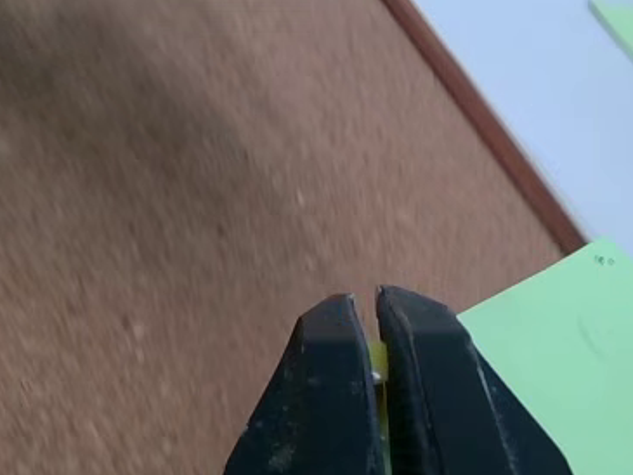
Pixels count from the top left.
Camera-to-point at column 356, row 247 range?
22.7 cm.

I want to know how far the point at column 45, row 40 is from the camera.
21.7 cm.

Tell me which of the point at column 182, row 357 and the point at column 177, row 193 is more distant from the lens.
The point at column 177, row 193.

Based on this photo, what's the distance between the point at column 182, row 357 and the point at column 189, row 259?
3.1 cm.

